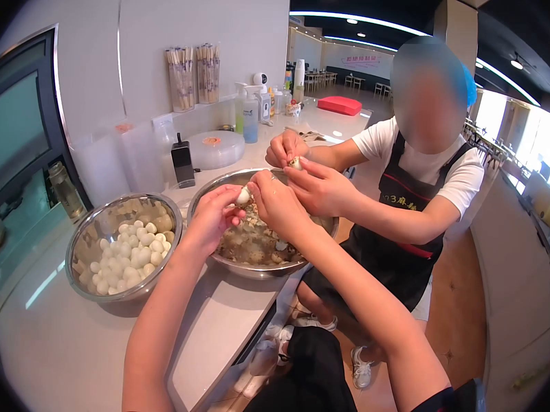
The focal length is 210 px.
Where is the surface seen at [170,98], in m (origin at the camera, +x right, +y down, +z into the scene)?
(-0.370, -0.380, 0.610)

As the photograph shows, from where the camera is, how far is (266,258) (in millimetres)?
366

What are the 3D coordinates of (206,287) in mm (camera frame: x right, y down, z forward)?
(-151, 181, 426)

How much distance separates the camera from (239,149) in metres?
0.743

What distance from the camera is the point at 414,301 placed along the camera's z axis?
571 mm

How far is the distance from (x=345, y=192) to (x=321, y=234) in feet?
0.271

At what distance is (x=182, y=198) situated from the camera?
544 mm

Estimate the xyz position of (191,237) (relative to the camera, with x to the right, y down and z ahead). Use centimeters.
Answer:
(-10.8, 4.1, 25.7)

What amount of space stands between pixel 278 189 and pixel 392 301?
8.54 inches

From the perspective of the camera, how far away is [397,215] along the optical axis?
35.2 cm

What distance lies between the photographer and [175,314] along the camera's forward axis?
0.774 feet

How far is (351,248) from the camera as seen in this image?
777 millimetres

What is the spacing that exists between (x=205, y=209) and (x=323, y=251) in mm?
169

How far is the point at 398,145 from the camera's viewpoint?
0.573 meters

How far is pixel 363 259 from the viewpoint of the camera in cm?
74.2
